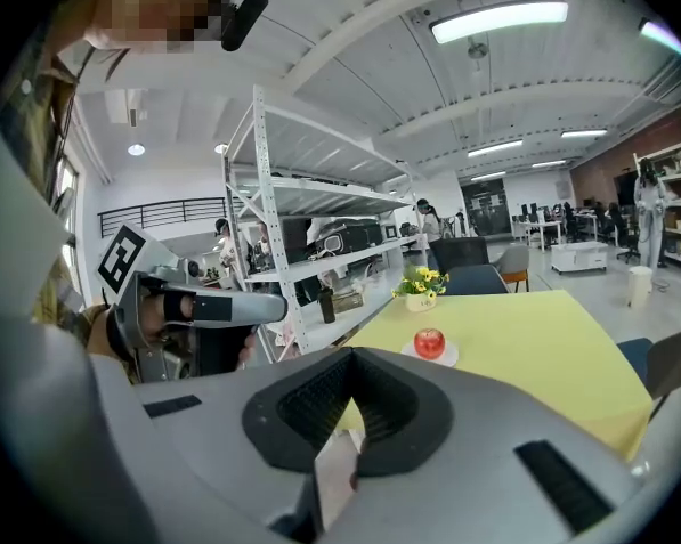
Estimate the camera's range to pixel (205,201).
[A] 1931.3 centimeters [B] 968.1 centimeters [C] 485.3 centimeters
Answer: [C] 485.3 centimeters
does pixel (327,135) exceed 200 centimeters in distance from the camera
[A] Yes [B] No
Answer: [B] No
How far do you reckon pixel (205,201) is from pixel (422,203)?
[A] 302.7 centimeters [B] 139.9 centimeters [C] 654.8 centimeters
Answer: [C] 654.8 centimeters
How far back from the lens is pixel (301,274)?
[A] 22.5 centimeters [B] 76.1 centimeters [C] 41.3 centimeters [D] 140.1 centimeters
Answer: [B] 76.1 centimeters
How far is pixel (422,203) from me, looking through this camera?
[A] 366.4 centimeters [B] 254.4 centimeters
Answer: [B] 254.4 centimeters
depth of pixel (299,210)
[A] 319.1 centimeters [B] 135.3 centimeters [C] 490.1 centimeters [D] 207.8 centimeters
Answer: [B] 135.3 centimeters
